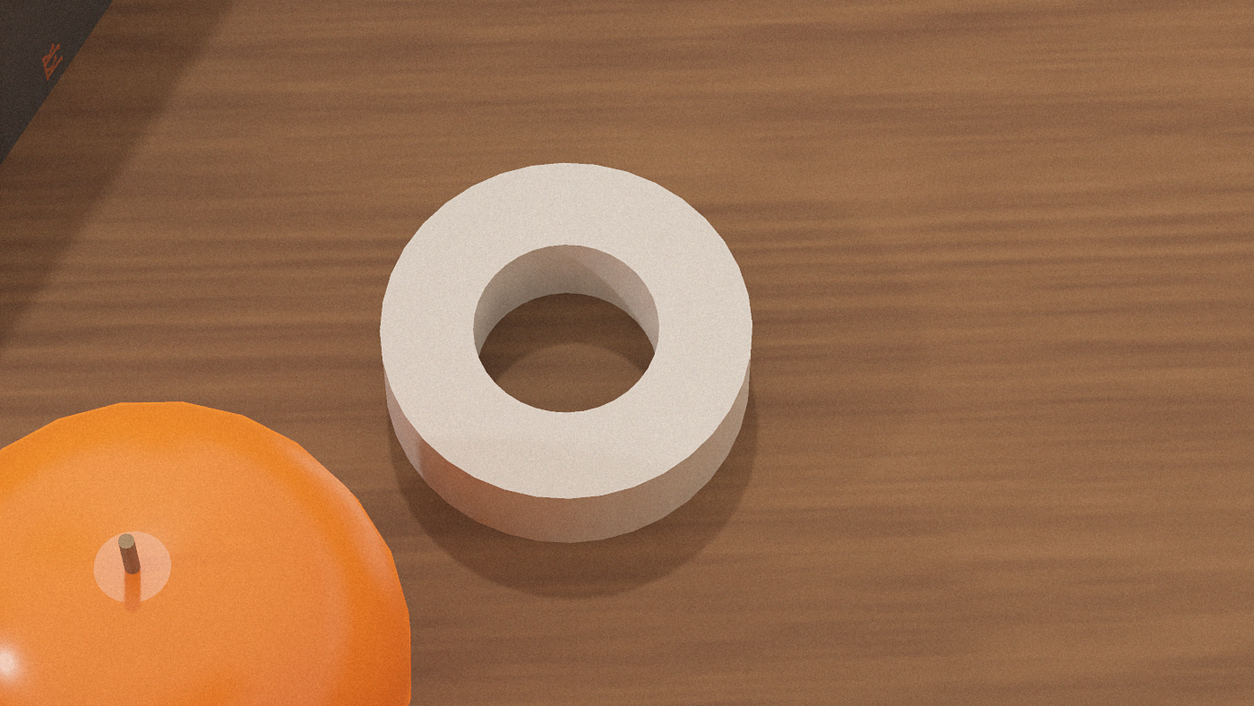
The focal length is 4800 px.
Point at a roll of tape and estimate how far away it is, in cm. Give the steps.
Position in the image: (529, 259)
Edge pixels: (549, 164), (587, 540)
Apparent size = sqrt((587 - 549)^2 + (540 - 164)^2) = 378 px
True size: about 6.7 cm
Distance = focal length * true size / apparent size = 4800 * 6.7 / 378 = 85.1 cm
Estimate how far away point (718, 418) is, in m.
0.817
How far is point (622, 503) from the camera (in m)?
0.817
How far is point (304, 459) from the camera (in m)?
0.771
